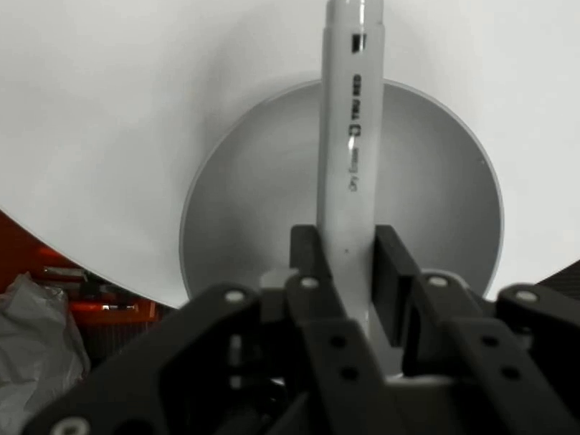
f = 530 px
Question: Is it the spot at (x=306, y=210) or the black marker @ (x=350, y=107) that's closer to the camera? Tell me briefly.
Answer: The black marker @ (x=350, y=107), by the look of it.

Question: Which is nearer to us in this shot, the plastic bag @ (x=16, y=366) or the spot at (x=487, y=113)? Answer in a sentence.
Answer: The spot at (x=487, y=113) is in front.

Question: which is deeper the spot at (x=489, y=57) or the grey bowl @ (x=249, y=180)
Answer in a sentence.
Answer: The spot at (x=489, y=57) is more distant.

Question: the depth at the spot at (x=107, y=61)? Round it. Tell me briefly.
Answer: About 11 inches.

Question: Could you work out the distance between the black marker @ (x=350, y=107) and the grey bowl @ (x=249, y=180)? Round it. Tell me briefly.
Answer: About 5 inches apart.

Question: Depth of the spot at (x=310, y=365) from the viewer? Round it. Tell me briefly.
Answer: Depth: 4 inches.

Question: What's the range from the camera to the spot at (x=3, y=229)? Round it. Answer in a sentence.
Answer: The camera is 40 inches from the spot at (x=3, y=229).

